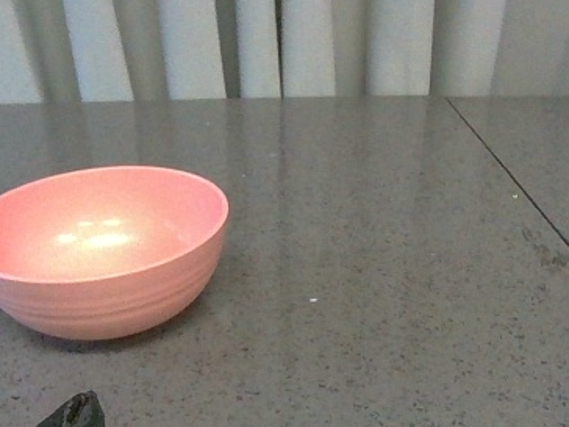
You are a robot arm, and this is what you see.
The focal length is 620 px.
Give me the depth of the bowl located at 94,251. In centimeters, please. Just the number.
38.8
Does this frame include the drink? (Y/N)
N
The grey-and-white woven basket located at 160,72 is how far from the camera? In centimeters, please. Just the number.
not in the image
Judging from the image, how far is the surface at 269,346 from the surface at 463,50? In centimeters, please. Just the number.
53.0
